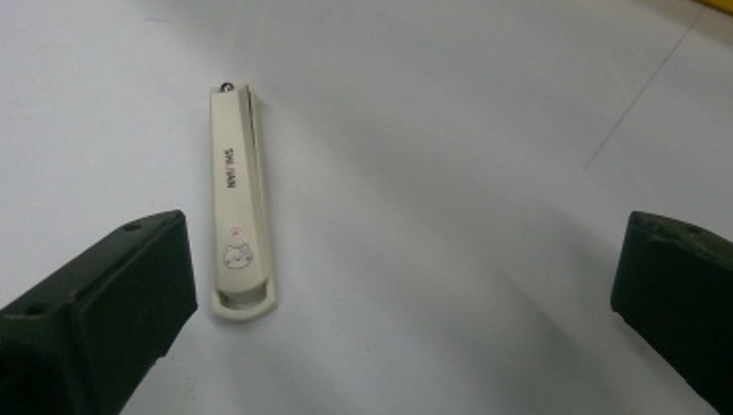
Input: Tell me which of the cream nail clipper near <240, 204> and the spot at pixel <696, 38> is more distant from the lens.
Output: The spot at pixel <696, 38>
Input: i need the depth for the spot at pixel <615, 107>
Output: 14.2 cm
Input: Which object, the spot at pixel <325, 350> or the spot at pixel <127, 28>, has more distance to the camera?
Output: The spot at pixel <127, 28>
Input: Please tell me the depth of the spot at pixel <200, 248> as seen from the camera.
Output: 11.7 cm
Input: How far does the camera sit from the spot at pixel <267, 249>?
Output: 11.3 cm
